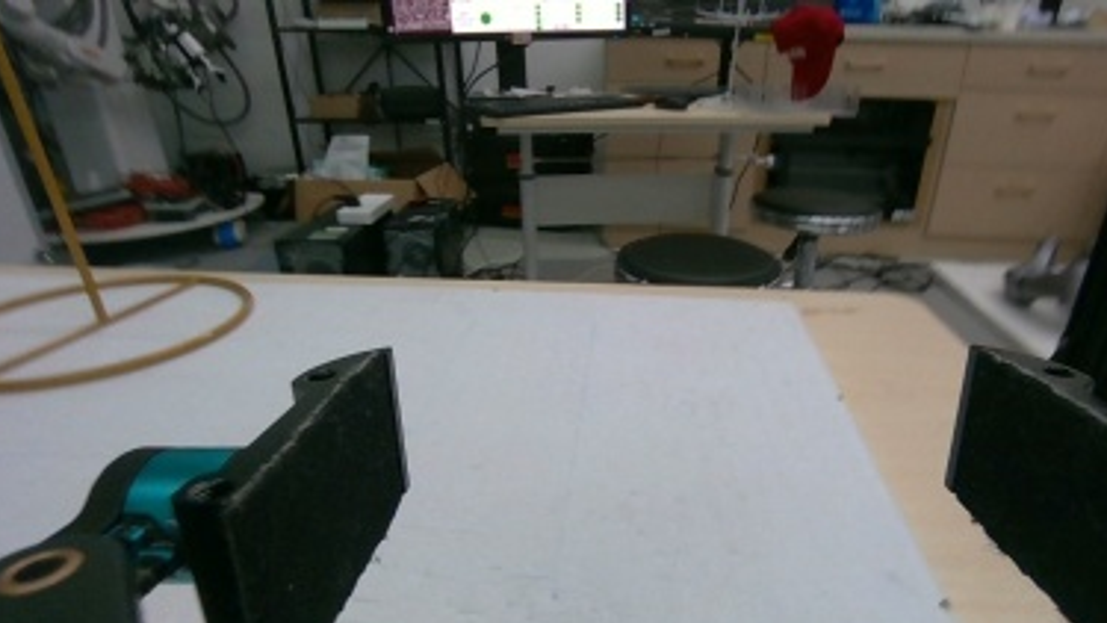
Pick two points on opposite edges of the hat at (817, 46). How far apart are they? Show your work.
True size ≈ 11.6 cm
Edge pixels: (788, 56), (841, 39)
Apparent size = √((841 − 788)² + (56 − 39)²) = 56 px
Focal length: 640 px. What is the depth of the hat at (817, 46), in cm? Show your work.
Distance from the camera = focal length × true size ÷ apparent size = 640 × 11.6 ÷ 56 = 132.6 cm
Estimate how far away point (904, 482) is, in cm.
27.5
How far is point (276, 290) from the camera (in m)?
0.422
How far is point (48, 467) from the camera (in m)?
0.249
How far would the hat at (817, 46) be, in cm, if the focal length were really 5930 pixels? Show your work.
Distance from the camera = focal length × true size ÷ apparent size = 5930 × 11.6 ÷ 56 = 1228.4 cm
